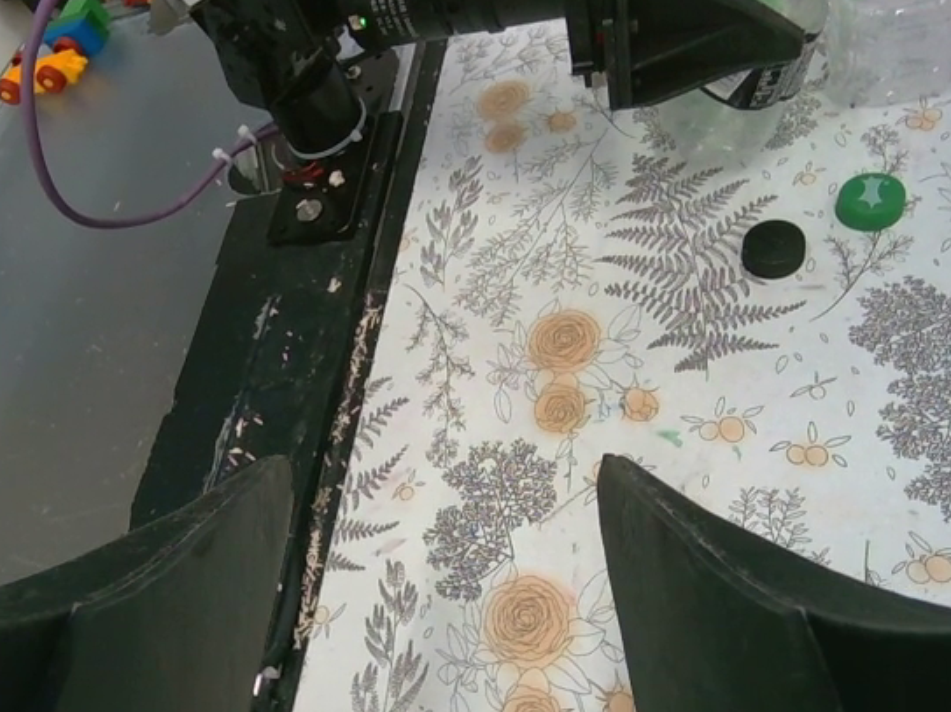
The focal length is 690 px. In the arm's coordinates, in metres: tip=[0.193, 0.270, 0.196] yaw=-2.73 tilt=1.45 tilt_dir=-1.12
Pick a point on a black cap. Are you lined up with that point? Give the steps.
Black cap: pixel (774, 245)
Spot straight below the gripper: (577, 646)
Gap right in the picture ≈ 0.119 m
Gap up in the picture ≈ 0.180 m
Picture right, in the arm's axes = (cos(yaw), sin(yaw)) = (cos(-2.73), sin(-2.73)) = (-0.916, -0.400)
Picture up, in the arm's axes = (-sin(yaw), cos(yaw)) = (0.400, -0.916)
Move = gap right · picture right + gap up · picture up = 0.119 · (-0.916, -0.400) + 0.180 · (0.400, -0.916) = (-0.037, -0.212) m
Goal = tip + move = (0.193, 0.270) + (-0.037, -0.212) = (0.156, 0.058) m
Distance to move = √((-0.037)² + (-0.212)²) = 0.215 m
Lined up (within 0.02 m)? 0.215 ≥ 0.02, so no
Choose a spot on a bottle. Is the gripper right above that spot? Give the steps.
Bottle: pixel (908, 13)
Spot straight below the gripper: (577, 646)
Gap right in the picture ≈ 0.196 m
Gap up in the picture ≈ 0.265 m
Picture right, in the arm's axes = (cos(yaw), sin(yaw)) = (cos(-2.73), sin(-2.73)) = (-0.916, -0.400)
Picture up, in the arm's axes = (-sin(yaw), cos(yaw)) = (0.400, -0.916)
Move = gap right · picture right + gap up · picture up = 0.196 · (-0.916, -0.400) + 0.265 · (0.400, -0.916) = (-0.074, -0.321) m
Goal = tip + move = (0.193, 0.270) + (-0.074, -0.321) = (0.119, -0.051) m
Distance to move = √((-0.074)² + (-0.321)²) = 0.329 m
Lined up (within 0.02 m)? 0.329 ≥ 0.02, so no
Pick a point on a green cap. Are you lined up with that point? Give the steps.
Green cap: pixel (873, 200)
Spot straight below the gripper: (577, 646)
Gap right in the picture ≈ 0.168 m
Gap up in the picture ≈ 0.194 m
Picture right, in the arm's axes = (cos(yaw), sin(yaw)) = (cos(-2.73), sin(-2.73)) = (-0.916, -0.400)
Picture up, in the arm's axes = (-sin(yaw), cos(yaw)) = (0.400, -0.916)
Move = gap right · picture right + gap up · picture up = 0.168 · (-0.916, -0.400) + 0.194 · (0.400, -0.916) = (-0.076, -0.245) m
Goal = tip + move = (0.193, 0.270) + (-0.076, -0.245) = (0.117, 0.025) m
Distance to move = √((-0.076)² + (-0.245)²) = 0.257 m
Lined up (within 0.02 m)? 0.257 ≥ 0.02, so no
